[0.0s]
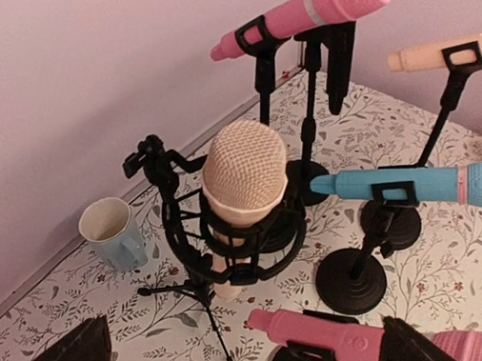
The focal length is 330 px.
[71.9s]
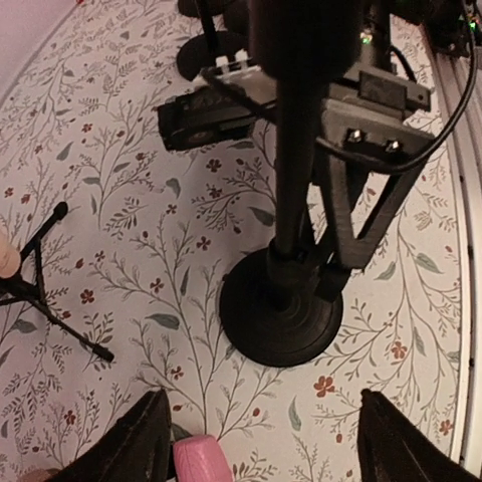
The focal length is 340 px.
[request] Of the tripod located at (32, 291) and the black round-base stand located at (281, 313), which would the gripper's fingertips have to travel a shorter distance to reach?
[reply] The black round-base stand
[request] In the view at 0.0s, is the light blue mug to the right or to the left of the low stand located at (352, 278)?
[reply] Left
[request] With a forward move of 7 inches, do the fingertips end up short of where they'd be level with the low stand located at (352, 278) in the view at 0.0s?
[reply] Yes
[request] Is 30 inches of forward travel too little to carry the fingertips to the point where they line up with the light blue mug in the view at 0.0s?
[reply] No
